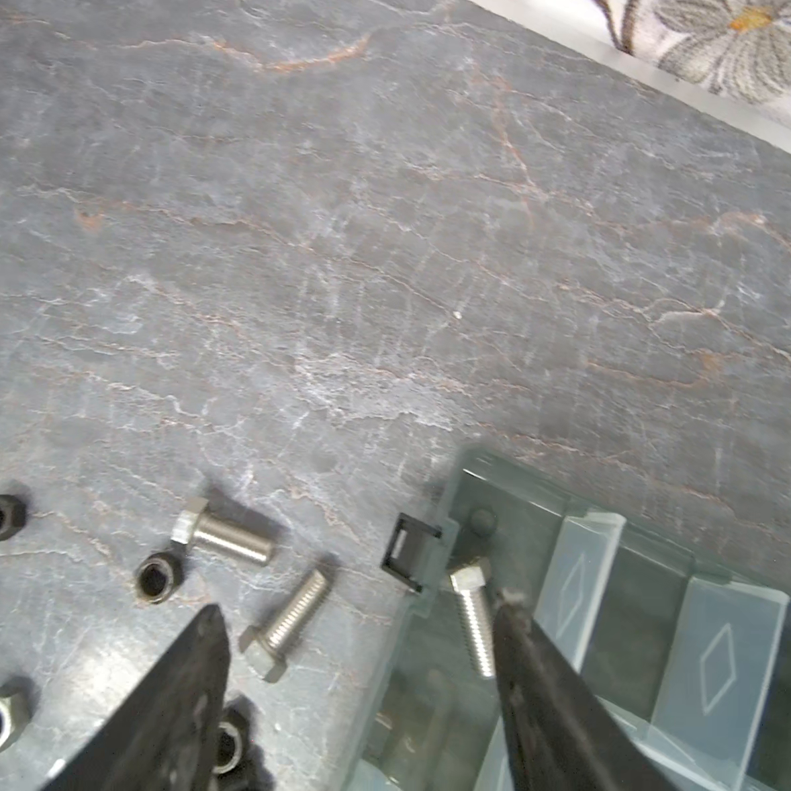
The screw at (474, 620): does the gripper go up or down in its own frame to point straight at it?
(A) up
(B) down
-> B
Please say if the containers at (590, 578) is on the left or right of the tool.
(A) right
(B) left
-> A
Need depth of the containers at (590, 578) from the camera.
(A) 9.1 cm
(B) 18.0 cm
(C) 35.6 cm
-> B
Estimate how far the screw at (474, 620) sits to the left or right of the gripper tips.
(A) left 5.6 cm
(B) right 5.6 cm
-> B
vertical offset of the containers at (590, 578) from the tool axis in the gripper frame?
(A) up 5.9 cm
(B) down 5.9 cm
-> B
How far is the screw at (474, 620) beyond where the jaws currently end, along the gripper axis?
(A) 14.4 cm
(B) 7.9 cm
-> B
